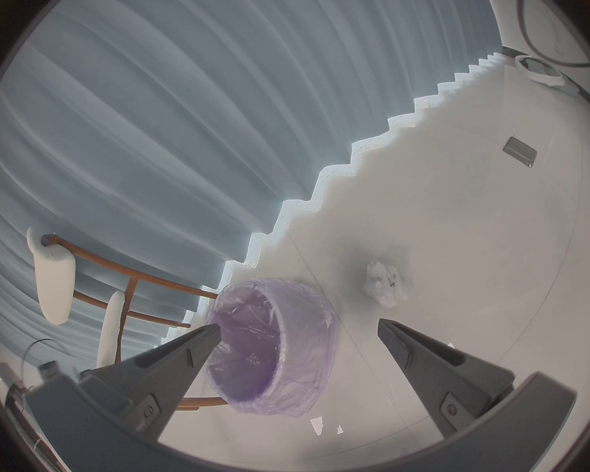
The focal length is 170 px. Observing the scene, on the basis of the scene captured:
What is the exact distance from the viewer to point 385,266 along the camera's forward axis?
0.316 meters

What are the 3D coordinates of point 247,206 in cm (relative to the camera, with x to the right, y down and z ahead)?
(-16.0, -10.0, 56.4)

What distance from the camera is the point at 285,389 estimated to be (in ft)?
0.652

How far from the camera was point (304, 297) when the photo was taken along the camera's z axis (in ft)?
1.029

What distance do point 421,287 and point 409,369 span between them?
1.164 ft

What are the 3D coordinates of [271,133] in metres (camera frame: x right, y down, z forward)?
(-0.068, -0.294, 0.450)

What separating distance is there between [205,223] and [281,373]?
523 millimetres

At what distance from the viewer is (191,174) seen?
0.420m

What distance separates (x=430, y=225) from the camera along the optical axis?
0.363 meters

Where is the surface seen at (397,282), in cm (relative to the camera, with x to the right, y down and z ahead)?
(21.8, 9.8, 32.3)

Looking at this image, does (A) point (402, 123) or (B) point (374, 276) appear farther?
(A) point (402, 123)

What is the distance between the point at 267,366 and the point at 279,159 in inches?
21.19

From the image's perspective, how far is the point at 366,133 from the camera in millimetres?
577

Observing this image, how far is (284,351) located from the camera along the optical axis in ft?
0.700

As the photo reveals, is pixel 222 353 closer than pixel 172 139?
Yes

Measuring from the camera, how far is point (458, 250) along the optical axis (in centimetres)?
29.9

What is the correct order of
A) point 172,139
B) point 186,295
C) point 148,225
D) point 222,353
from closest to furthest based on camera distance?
point 222,353 < point 172,139 < point 148,225 < point 186,295

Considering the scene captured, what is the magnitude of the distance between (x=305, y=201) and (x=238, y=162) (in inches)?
11.30

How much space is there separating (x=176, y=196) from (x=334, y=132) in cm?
54.6

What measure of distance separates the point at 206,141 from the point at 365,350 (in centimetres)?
68.9

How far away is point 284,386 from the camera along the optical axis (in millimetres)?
198

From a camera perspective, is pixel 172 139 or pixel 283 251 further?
pixel 283 251

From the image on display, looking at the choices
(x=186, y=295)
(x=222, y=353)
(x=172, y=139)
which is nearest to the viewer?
(x=222, y=353)
